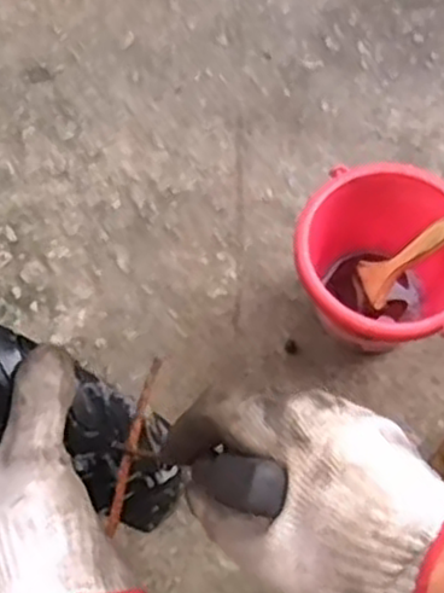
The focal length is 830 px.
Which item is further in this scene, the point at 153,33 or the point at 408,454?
the point at 153,33

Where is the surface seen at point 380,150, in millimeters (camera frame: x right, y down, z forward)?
(168, -155, 871)

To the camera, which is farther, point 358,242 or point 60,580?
point 358,242

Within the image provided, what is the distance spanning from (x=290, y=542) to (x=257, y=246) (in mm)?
502

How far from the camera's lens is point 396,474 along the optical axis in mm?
367

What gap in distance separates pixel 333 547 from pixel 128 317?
0.488 meters

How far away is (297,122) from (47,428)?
1.852 feet

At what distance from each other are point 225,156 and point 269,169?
0.049 m

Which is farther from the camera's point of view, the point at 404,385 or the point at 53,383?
the point at 404,385

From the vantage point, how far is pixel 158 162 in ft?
2.851

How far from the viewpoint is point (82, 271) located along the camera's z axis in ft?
2.715

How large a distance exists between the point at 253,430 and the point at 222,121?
0.576 meters

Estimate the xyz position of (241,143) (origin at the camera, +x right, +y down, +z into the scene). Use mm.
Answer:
(21, -164, 876)

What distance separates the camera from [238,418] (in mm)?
373

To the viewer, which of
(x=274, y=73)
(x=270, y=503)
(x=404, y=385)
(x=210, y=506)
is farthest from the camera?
(x=274, y=73)

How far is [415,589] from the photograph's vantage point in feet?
1.110

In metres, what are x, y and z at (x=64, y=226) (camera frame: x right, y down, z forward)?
(-0.162, -0.073, 0.849)

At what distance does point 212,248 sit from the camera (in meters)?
0.827

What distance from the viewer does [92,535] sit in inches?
15.90

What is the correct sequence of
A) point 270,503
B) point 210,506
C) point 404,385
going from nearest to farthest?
point 270,503, point 210,506, point 404,385

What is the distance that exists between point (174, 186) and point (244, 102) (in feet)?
0.423

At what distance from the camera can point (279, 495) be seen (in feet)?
1.133

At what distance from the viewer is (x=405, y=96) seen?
897 millimetres
